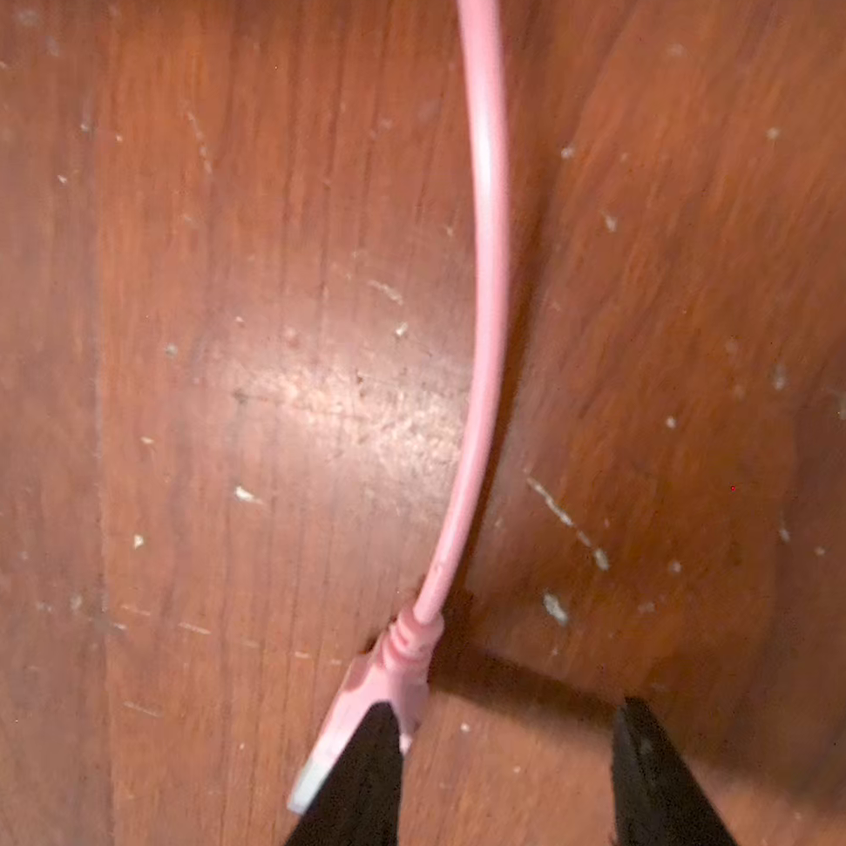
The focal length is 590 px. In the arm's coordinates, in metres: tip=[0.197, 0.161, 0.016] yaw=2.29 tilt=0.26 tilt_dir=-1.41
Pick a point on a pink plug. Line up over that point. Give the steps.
Pink plug: at (386, 675)
Spot straight below the gripper: (510, 688)
Gap right in the image ≈ -0.021 m
Gap up in the image ≈ 0.003 m
Image right, in the arm's axes = (cos(yaw), sin(yaw)) = (cos(2.29), sin(2.29)) = (-0.659, 0.752)
Image up, in the arm's axes = (-sin(yaw), cos(yaw)) = (-0.752, -0.659)
Move = gap right · image right + gap up · image up = -0.021 · (-0.659, 0.752) + 0.003 · (-0.752, -0.659) = (0.012, -0.018) m
Goal = tip + move = (0.197, 0.161) + (0.012, -0.018) = (0.209, 0.143) m
Distance to move = √(0.012² + (-0.018)²) = 0.022 m
Lined up already (within 0.02 m)? 0.022 ≥ 0.02, so no
